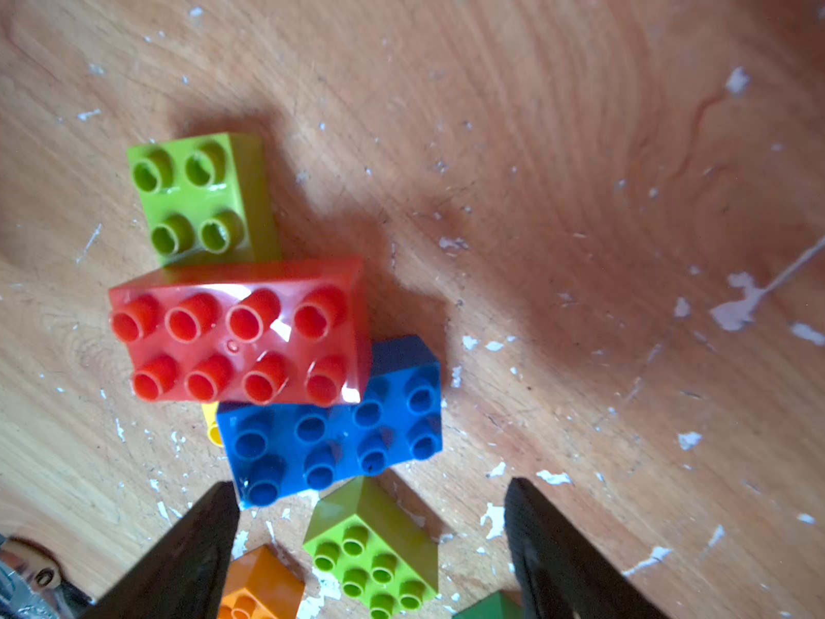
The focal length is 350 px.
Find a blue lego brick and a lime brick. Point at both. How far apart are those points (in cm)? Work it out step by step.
Blue lego brick: at (295, 448), depth ≈ 10.5 cm
Lime brick: at (199, 179), depth ≈ 9.5 cm
Difference across the image ≈ 7.6 cm
Depth difference = 10.5 - 9.5 = 1.0 cm
Straight-line distance = √(difference across the image² + depth difference²) = √(7.6² + 1.0²) = 7.7 cm
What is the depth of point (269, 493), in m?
0.105
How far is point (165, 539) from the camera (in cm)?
7.3
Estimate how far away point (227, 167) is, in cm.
9.4
